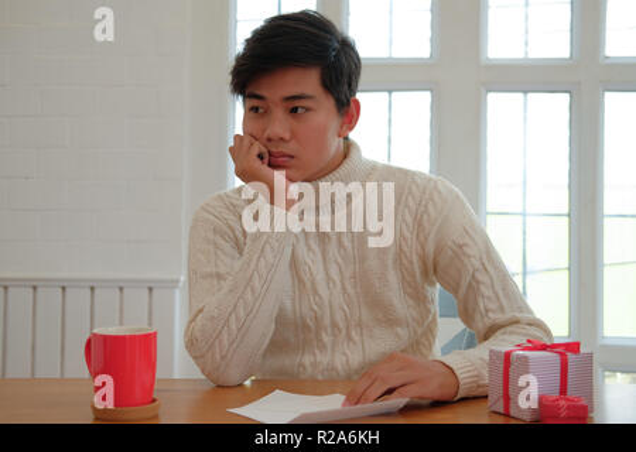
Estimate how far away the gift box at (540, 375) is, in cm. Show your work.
Opposite edges: (488, 380), (593, 380)
Actual span ≈ 14.7 cm
Span in the image = 593 − 488 = 105 px
Focal length ≈ 660 px
Depth = focal length × actual span ÷ span in the image = 660 × 14.7 ÷ 105 = 92.4 cm
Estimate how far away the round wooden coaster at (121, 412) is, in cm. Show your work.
Opposite edges: (92, 414), (159, 408)
Actual span ≈ 9.1 cm
Span in the image = √((159 − 92)² + (414 − 408)²) = 67 px
Depth = focal length × actual span ÷ span in the image = 660 × 9.1 ÷ 67 = 89.6 cm
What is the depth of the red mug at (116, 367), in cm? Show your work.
Opposite edges: (120, 326), (120, 408)
Actual span ≈ 11.1 cm
Span in the image = 408 − 326 = 82 px
Depth = focal length × actual span ÷ span in the image = 660 × 11.1 ÷ 82 = 89.3 cm
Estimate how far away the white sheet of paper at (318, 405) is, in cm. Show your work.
Opposite edges: (229, 409), (402, 408)
Actual span ≈ 24.7 cm
Span in the image = √((402 − 229)² + (409 − 408)²) = 173 px
Depth = focal length × actual span ÷ span in the image = 660 × 24.7 ÷ 173 = 94.2 cm
